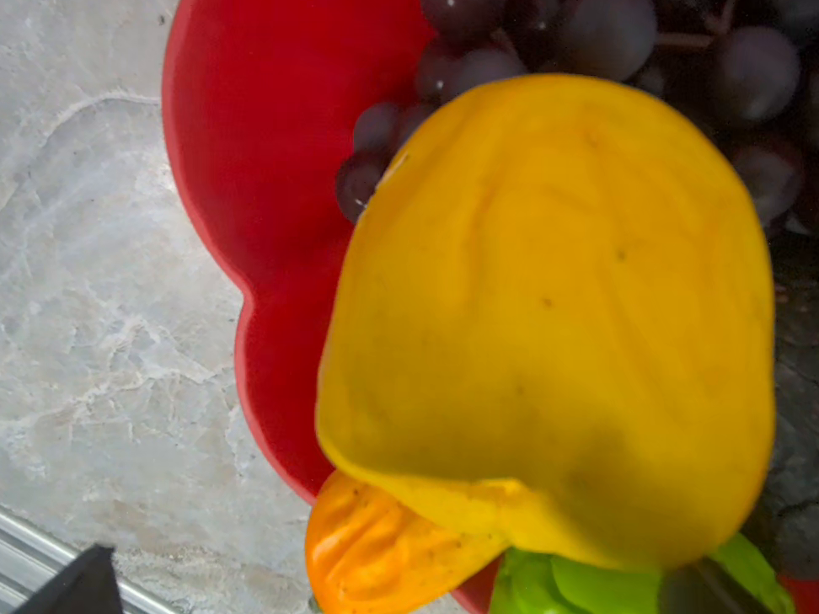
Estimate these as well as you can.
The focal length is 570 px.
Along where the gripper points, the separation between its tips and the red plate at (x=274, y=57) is 7.9 centimeters.
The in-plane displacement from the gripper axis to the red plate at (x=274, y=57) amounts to 2.6 centimeters to the left and 6.7 centimeters up.
